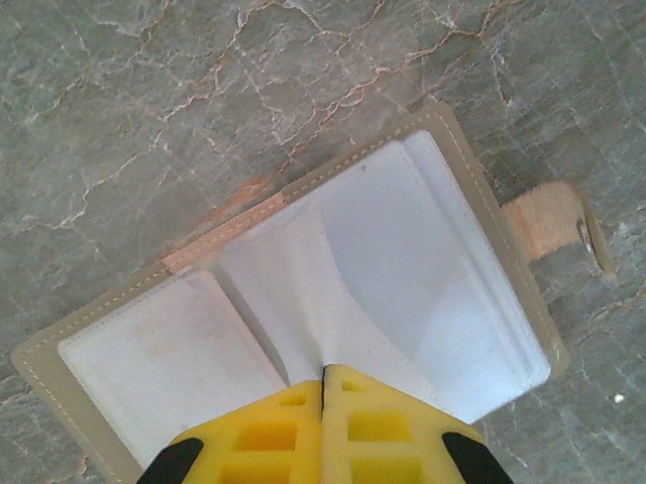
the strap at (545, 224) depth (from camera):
13.4cm.
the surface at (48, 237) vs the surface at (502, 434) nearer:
The surface at (48, 237).
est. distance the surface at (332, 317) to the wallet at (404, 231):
3.4cm.
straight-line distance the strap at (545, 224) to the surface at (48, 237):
16.3cm.
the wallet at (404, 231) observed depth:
12.3cm.
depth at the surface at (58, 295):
12.8cm.
